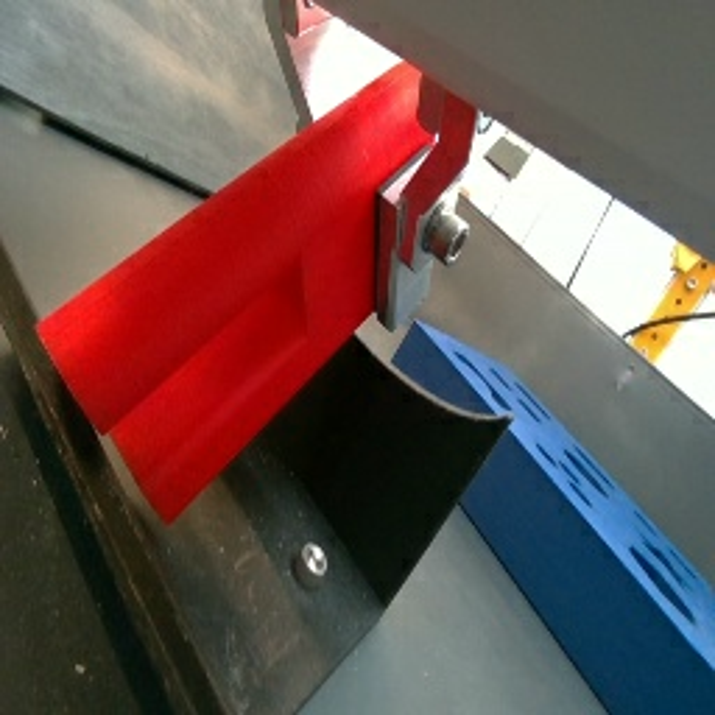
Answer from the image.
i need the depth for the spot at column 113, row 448 Close to 12.5 centimetres.
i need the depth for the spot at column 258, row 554 Close to 13.5 centimetres.
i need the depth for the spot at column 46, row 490 Close to 11.3 centimetres.
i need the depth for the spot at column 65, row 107 Close to 27.0 centimetres.
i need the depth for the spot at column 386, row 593 Close to 15.7 centimetres.
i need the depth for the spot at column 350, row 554 Close to 16.3 centimetres.
